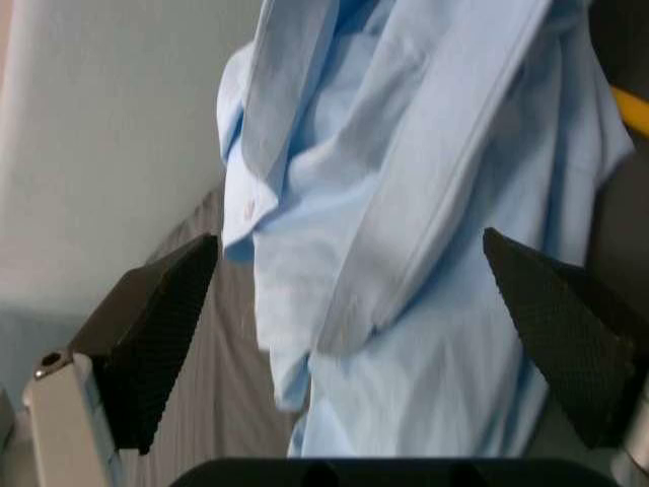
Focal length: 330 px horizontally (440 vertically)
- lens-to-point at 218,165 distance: 71.4 cm
